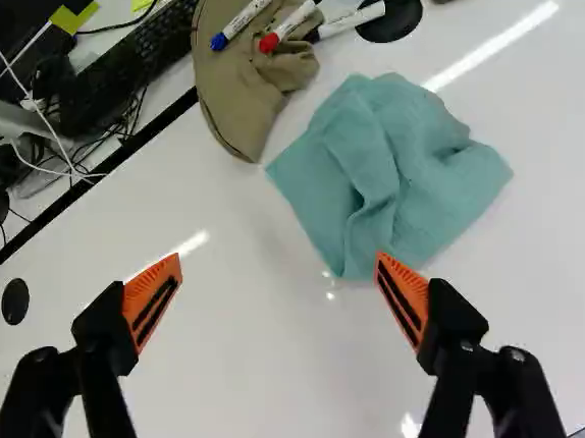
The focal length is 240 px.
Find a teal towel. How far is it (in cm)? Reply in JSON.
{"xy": [391, 170], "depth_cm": 26.5}
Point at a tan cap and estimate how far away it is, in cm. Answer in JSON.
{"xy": [240, 83], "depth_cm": 37.1}
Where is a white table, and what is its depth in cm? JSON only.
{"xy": [254, 368], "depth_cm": 31.4}
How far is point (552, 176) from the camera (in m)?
0.254
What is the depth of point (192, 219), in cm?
38.4
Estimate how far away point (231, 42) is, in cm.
38.8
